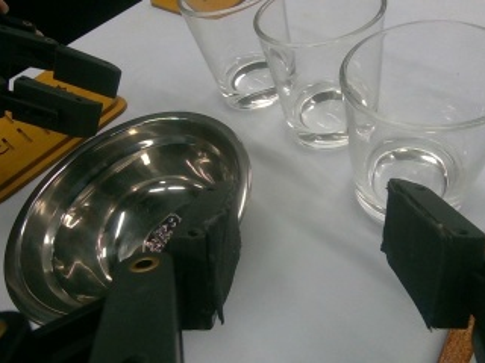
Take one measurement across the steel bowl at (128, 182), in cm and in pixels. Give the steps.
Actual size ≈ 13.4 cm
Edges: (5, 269), (237, 138)
Apparent size = √((237 - 5)² + (269 - 138)²) = 266 px
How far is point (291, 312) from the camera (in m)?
0.170
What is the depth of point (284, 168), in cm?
22.9
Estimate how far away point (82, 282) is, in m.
0.186
